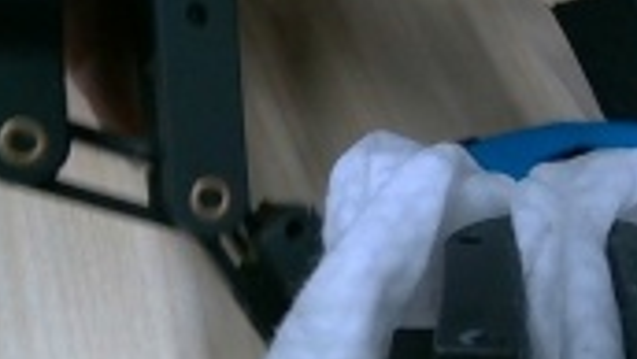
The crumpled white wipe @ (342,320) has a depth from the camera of 74 mm.
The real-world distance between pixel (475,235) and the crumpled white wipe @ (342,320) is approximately 17 mm.
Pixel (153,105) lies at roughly 110 mm from the camera.
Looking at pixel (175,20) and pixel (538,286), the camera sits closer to pixel (538,286).
